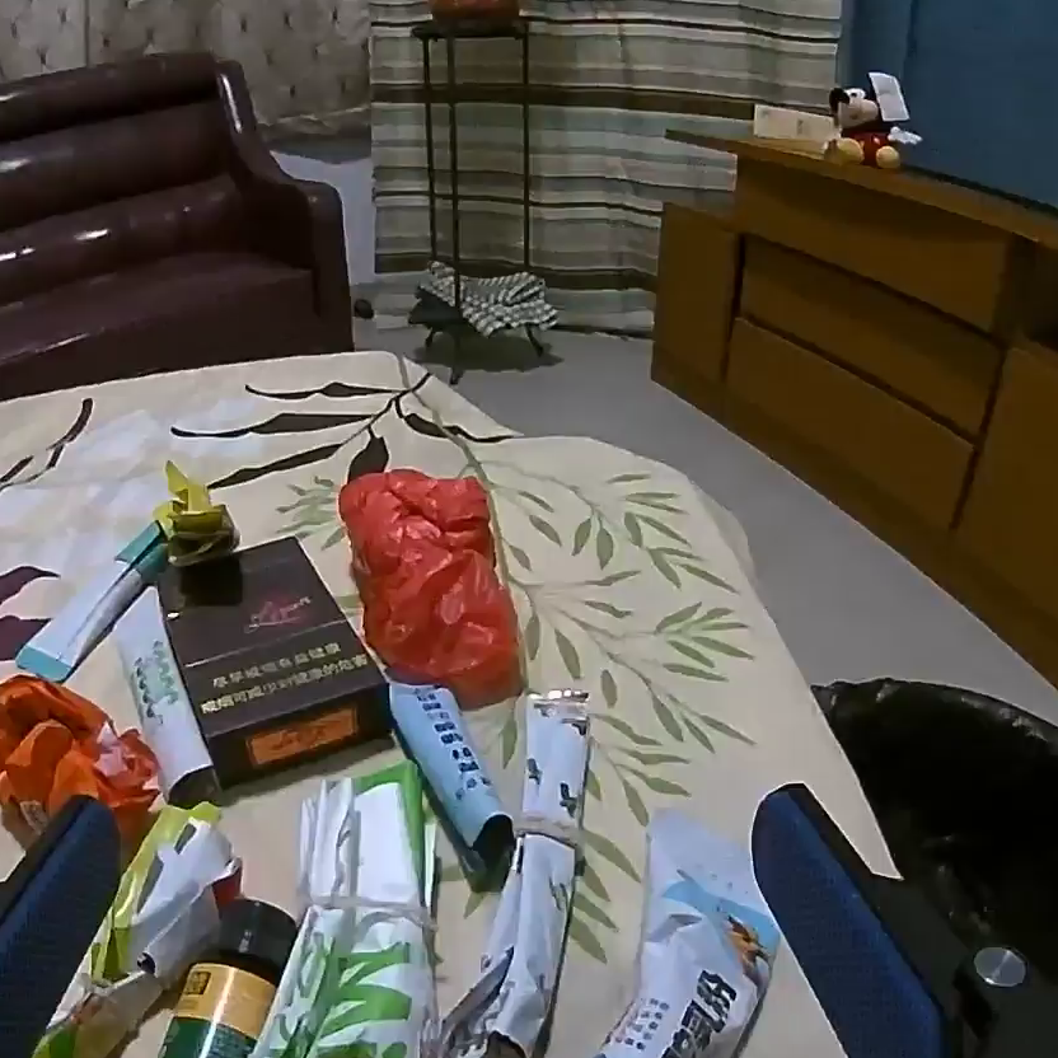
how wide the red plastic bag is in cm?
4.6
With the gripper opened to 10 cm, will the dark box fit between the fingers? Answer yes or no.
Yes.
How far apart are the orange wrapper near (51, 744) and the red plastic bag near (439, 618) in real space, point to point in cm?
12.1
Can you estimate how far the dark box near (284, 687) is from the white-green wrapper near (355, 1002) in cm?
10.0
